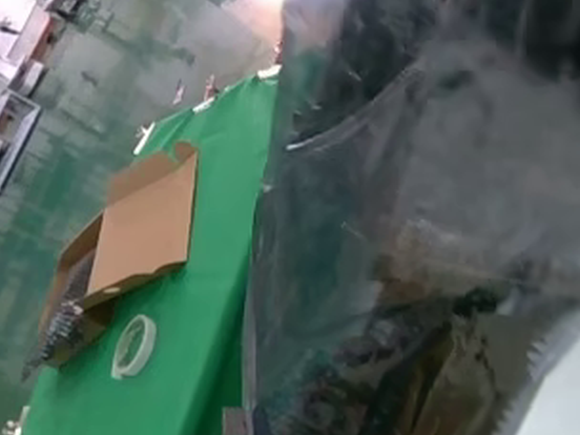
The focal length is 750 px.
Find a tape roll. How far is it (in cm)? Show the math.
Pixel: (130, 361)
Opposite edges: (125, 376), (145, 314)
Apparent size = √((145 - 125)² + (376 - 314)²) = 65 px
Real size ≈ 8.9 cm
Depth = focal length × real size / apparent size = 750 × 8.9 / 65 = 102.7 cm
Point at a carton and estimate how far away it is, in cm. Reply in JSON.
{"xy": [138, 239], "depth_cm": 117.0}
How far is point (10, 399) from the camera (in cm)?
404.6
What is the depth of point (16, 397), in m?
4.01
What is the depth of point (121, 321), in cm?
115.0
